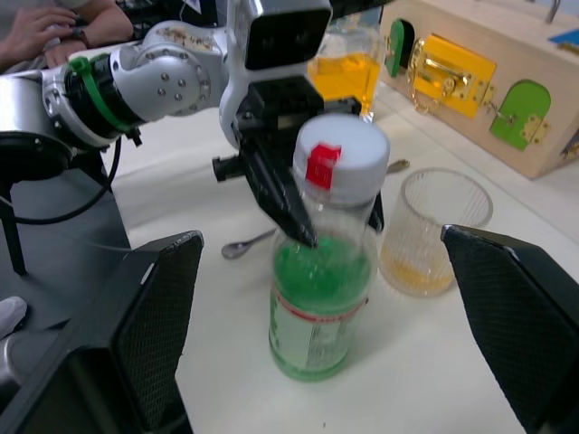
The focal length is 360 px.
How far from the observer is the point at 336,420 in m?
0.242

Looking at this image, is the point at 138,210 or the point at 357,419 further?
the point at 138,210

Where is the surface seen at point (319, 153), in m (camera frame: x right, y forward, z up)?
(0.012, 0.134, 0.023)

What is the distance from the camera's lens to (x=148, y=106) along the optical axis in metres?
0.263

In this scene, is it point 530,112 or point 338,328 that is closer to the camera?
point 338,328

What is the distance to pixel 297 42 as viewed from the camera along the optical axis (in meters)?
0.191

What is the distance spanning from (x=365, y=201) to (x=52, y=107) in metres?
0.241

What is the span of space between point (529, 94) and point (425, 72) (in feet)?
0.455

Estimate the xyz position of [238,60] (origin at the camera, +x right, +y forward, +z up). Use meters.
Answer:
(-0.029, 0.205, 0.089)

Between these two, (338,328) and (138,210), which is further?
(138,210)

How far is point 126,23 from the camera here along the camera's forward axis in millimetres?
963

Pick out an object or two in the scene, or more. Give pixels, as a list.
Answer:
- glass (433, 231)

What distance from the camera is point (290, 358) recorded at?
0.239 meters

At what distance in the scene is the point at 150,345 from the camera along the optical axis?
68 millimetres

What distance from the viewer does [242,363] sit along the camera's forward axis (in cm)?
26.6

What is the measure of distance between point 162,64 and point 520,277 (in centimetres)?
25.1

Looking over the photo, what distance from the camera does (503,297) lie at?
0.076 m

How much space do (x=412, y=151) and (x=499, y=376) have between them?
403mm
